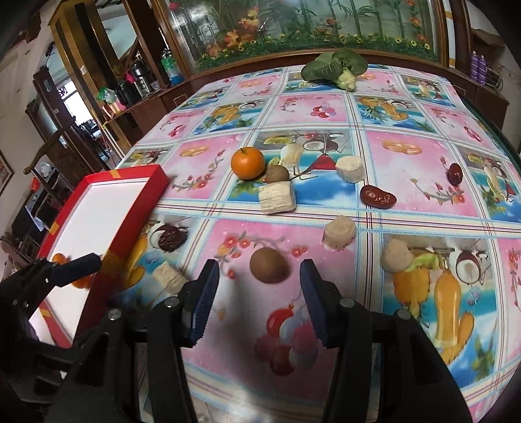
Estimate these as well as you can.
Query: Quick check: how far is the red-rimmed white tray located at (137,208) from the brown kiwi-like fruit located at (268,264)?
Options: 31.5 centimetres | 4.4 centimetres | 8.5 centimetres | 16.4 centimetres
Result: 16.4 centimetres
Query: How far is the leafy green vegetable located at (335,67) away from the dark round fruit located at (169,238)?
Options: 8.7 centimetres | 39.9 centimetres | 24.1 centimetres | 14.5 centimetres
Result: 39.9 centimetres
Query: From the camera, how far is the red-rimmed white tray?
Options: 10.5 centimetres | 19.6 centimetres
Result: 19.6 centimetres
